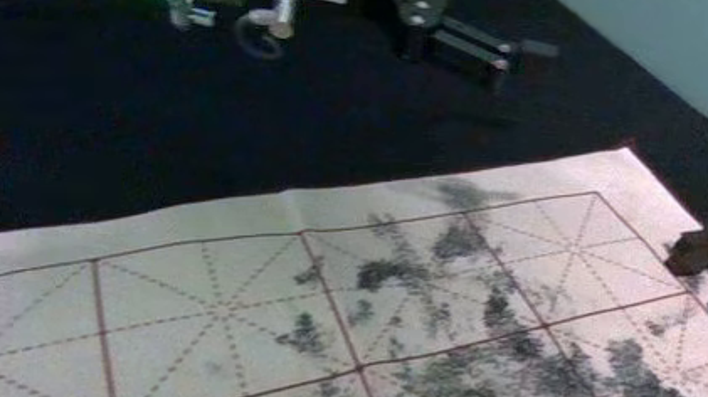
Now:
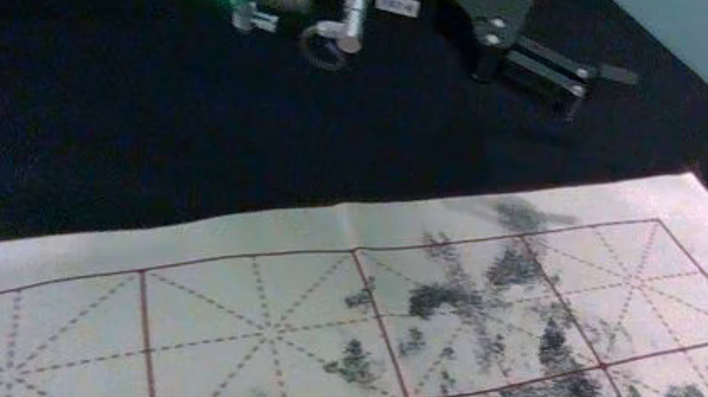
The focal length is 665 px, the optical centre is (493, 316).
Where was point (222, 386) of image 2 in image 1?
[178, 361]
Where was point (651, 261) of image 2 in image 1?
[590, 230]
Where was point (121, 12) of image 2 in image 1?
[62, 21]
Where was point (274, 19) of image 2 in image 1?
[212, 14]
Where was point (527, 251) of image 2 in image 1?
[470, 226]
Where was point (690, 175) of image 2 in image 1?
[625, 150]
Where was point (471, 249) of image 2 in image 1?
[416, 227]
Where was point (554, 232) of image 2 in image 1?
[496, 208]
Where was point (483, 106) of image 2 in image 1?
[424, 96]
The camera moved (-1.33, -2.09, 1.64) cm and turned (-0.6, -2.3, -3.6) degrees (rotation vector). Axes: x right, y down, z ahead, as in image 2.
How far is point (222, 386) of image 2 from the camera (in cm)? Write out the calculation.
In image 1: (178, 361)
Lens distortion: small
With the camera's turn undone = (178, 361) rotated by (0.6, 2.3, 3.6) degrees = (208, 335)
Disparity in y = 335 - 386 = -51 px
Pixels from centre = 335 - 316 = 19 px
Depth = (focal length * move down - pixels from centre * move ahead) / disparity = (665 * (-2.09) - 19 * 1.64) / (-51) = (-1389.85 - 31.16) / (-51) = -1421.01 / (-51) = 27.9 cm
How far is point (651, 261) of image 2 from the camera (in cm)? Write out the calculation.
In image 1: (590, 230)
Lens distortion: small
With the camera's turn undone = (590, 230) rotated by (0.6, 2.3, 3.6) degrees = (623, 229)
Disparity in y = 229 - 261 = -32 px
Pixels from centre = 229 - 316 = -87 px
Depth = (focal length * move down - pixels from centre * move ahead) / disparity = (665 * (-2.09) - (-87) * 1.64) / (-32) = (-1389.85 - (-142.68)) / (-32) = -1247.17 / (-32) = 39.0 cm
